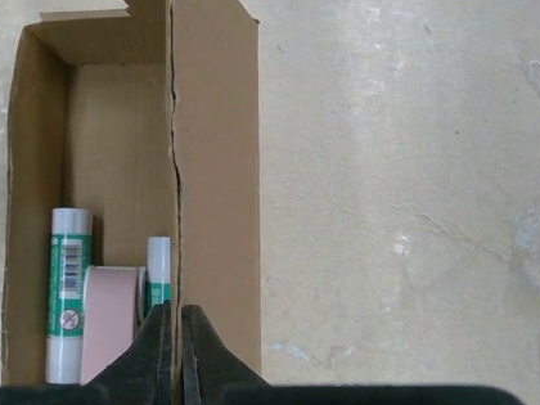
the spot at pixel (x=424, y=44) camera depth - 30 cm
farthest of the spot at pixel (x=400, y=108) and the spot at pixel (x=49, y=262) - the spot at pixel (x=400, y=108)
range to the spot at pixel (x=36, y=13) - 28 cm
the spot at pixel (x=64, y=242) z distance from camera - 25 cm
